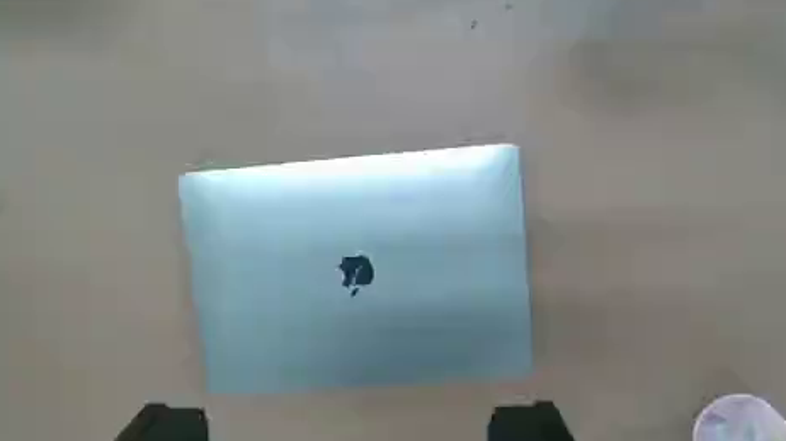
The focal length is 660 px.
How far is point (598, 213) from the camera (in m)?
0.58
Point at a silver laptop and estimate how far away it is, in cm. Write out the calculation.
Position in the image: (353, 271)
Edges: (193, 288), (526, 258)
Span in pixels = √((526 − 193)² + (288 − 258)²) = 334 px
True span ≈ 30.5 cm
Depth = focal length × true span ÷ span in pixels = 660 × 30.5 ÷ 334 = 60.3 cm
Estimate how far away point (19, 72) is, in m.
0.59
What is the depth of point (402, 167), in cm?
57.5
